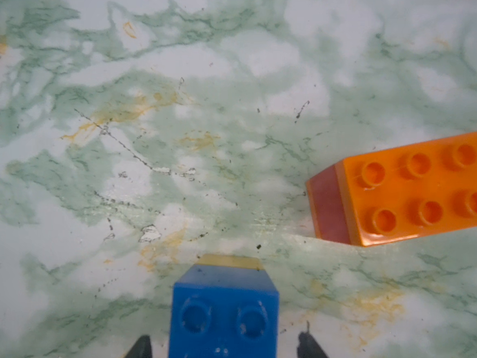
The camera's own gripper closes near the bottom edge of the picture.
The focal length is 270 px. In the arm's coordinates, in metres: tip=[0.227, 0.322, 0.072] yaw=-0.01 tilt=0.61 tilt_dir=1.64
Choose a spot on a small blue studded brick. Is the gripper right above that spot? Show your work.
Small blue studded brick: at (222, 328)
Where the gripper would land: (231, 353)
Error right in the picture ≈ -0.003 m
Error up in the picture ≈ 0.013 m
Picture right, in the arm's axes = (cos(yaw), sin(yaw)) = (cos(-0.01), sin(-0.01)) = (1.000, -0.010)
Picture up, in the arm's axes = (-sin(yaw), cos(yaw)) = (0.010, 1.000)
Move = error right * picture right + error up * picture up = -0.003 * (1.000, -0.010) + 0.013 * (0.010, 1.000) = (-0.003, 0.013) m
Goal = tip + move = (0.227, 0.322) + (-0.003, 0.013) = (0.224, 0.335) m
Length of the move = sqrt((-0.003)^2 + 0.013^2) = 0.013 m
Lined up (within 0.02 m)? 0.013 < 0.02, so yes
